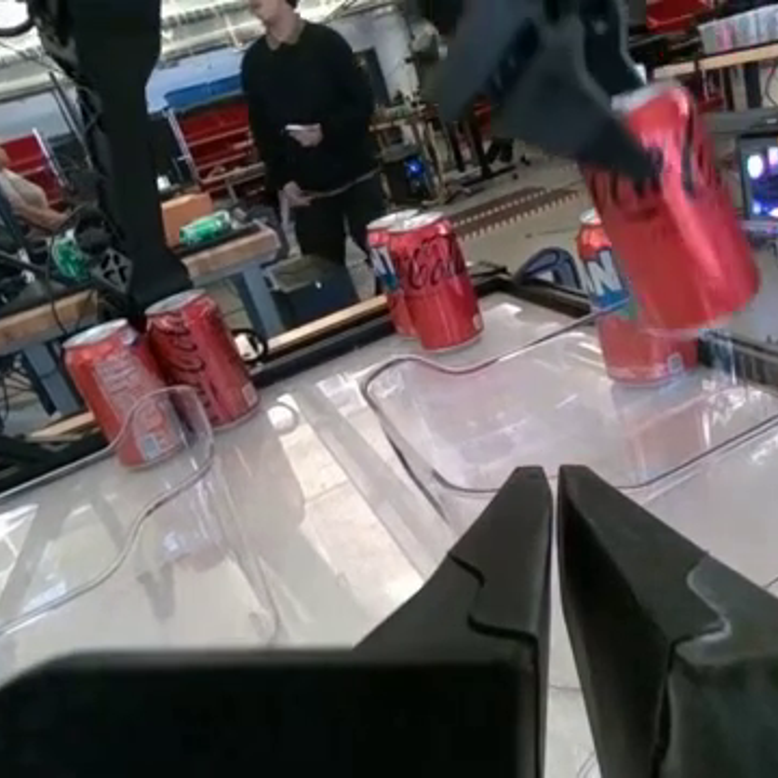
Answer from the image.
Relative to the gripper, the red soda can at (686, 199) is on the right.
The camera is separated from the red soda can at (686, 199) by 34.6 cm.
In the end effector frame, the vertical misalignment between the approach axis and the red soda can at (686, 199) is 2.0 cm up.
